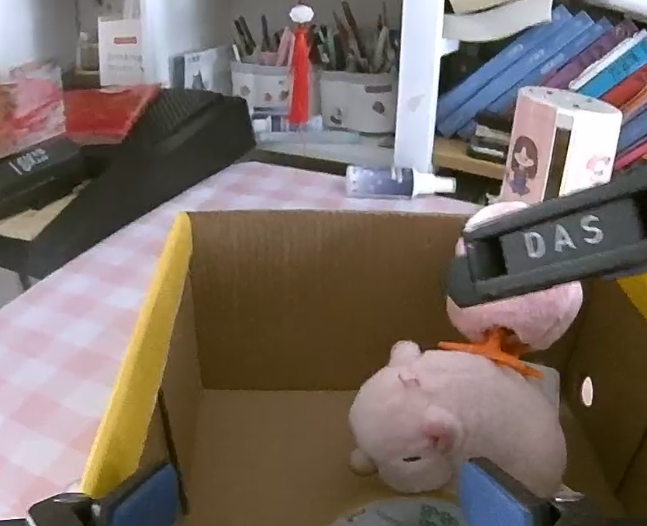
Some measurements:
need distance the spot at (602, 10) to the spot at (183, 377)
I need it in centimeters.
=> That's roughly 59.6 cm.
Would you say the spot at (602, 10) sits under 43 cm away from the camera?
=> No.
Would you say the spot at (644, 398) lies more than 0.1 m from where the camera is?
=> Yes.
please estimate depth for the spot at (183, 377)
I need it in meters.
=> 0.265 m, roughly.
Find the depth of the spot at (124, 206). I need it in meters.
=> Around 0.570 m.
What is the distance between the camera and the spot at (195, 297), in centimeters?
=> Looks like 30.2 cm.
